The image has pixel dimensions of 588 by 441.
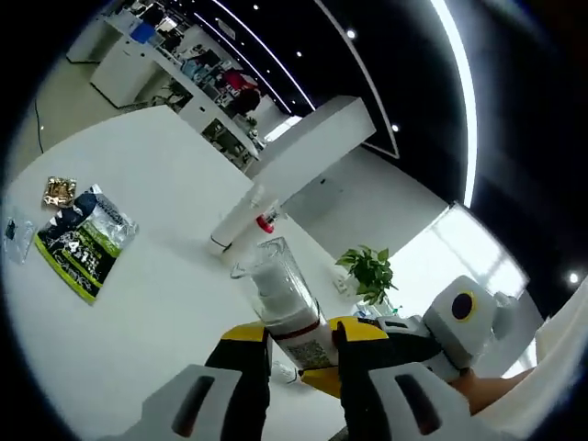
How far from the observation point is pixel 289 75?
353.1 centimetres

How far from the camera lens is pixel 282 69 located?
3424mm

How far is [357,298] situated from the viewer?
124.8 cm

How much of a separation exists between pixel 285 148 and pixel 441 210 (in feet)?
8.059

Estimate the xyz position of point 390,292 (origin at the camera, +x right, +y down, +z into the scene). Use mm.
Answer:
(1142, 775, 2258)

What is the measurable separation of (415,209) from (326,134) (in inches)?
67.69

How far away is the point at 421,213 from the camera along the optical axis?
2468 millimetres

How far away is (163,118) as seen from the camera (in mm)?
508

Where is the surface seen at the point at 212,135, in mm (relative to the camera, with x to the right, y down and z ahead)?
(-1559, -1683, 2794)

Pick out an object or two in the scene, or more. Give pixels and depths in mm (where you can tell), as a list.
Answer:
- tall white tube (234,219): 345 mm
- small white bottle (284,372): 268 mm
- small gold sachet (59,190)
- big white table (138,276): 182 mm
- clear-capped bottle (285,299)
- red collar (265,222): 367 mm

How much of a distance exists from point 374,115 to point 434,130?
120.2 centimetres

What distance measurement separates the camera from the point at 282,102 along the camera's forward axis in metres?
4.801

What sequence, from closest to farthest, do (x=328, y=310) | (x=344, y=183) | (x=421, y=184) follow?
(x=328, y=310) < (x=421, y=184) < (x=344, y=183)

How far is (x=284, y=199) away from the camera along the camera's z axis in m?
3.047

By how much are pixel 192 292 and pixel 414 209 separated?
2970 mm

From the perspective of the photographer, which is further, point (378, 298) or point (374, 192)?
point (374, 192)

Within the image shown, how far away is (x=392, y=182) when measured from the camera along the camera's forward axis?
295.6 centimetres

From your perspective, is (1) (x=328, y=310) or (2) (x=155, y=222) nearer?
(2) (x=155, y=222)
